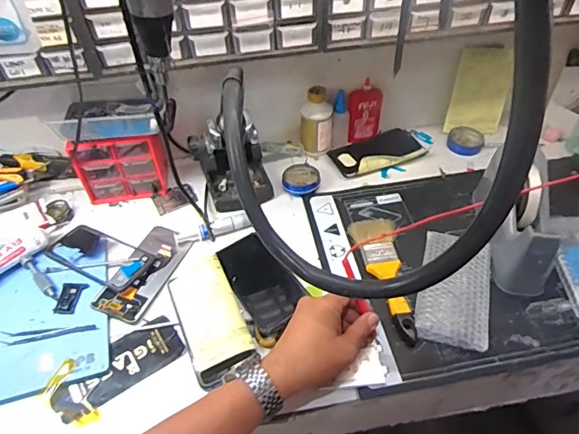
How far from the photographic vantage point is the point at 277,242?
0.415 metres

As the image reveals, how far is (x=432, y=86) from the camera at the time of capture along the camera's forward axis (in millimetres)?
786

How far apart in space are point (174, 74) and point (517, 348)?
2.039 ft

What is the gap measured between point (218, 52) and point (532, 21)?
41.9cm

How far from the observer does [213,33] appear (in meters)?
0.555

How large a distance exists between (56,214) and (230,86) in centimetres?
42.6

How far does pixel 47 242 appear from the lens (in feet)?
2.215

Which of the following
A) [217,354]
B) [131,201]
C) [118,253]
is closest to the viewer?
[217,354]

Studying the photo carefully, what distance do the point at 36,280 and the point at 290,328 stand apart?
1.257 ft

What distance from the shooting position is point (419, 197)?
0.731 m

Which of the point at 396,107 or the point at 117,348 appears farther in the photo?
the point at 396,107

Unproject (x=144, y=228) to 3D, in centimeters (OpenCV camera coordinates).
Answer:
(-22.9, 1.8, 71.2)

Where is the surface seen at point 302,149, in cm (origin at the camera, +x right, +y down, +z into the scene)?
(2.4, -12.1, 80.1)

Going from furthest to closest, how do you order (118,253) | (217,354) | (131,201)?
(131,201) → (118,253) → (217,354)

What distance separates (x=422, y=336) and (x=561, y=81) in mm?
547

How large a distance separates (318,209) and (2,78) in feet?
1.500

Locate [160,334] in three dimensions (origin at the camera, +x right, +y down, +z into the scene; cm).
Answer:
(-16.7, 15.3, 58.3)

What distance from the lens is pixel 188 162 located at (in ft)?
2.666

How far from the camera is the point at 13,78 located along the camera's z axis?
0.557 m

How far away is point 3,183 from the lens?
29.23 inches

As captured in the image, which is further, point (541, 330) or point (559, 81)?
point (559, 81)

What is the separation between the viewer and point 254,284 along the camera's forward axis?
0.881 m

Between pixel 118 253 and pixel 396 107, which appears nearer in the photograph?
pixel 118 253
